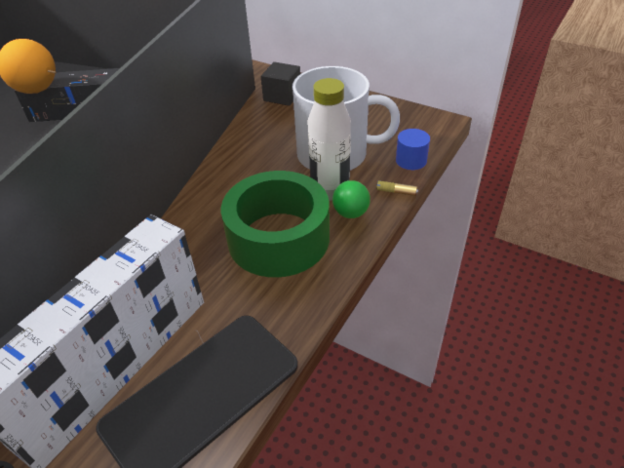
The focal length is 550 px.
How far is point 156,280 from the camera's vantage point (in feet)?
1.43

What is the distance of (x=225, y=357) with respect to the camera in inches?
18.06

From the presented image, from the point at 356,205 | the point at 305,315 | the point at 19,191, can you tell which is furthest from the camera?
the point at 356,205

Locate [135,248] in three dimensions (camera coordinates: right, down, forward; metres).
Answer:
(-0.139, 0.011, 0.430)

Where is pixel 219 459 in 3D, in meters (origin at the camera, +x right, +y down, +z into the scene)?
(-0.068, 0.168, 0.406)

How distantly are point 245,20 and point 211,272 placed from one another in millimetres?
357

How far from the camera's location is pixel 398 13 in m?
0.77

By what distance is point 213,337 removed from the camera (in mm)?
473

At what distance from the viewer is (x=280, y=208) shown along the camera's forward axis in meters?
0.59

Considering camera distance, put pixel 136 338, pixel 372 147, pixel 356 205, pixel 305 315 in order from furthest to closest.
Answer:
pixel 372 147 → pixel 356 205 → pixel 305 315 → pixel 136 338

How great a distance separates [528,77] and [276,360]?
2276mm

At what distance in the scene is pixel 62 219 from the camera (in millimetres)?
445

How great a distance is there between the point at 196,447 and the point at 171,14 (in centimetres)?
57.2

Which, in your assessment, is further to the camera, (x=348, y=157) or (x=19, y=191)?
(x=348, y=157)

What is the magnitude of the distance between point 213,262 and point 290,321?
0.11 m

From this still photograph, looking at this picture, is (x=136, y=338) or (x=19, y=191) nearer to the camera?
(x=19, y=191)

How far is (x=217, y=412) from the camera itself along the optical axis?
423mm

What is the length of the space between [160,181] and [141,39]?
30.9 centimetres

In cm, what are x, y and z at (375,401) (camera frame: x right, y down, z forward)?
(15.4, 40.3, 131.5)

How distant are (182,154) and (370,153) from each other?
222 mm

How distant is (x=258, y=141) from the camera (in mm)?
691

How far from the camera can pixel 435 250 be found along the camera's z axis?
3.371 feet
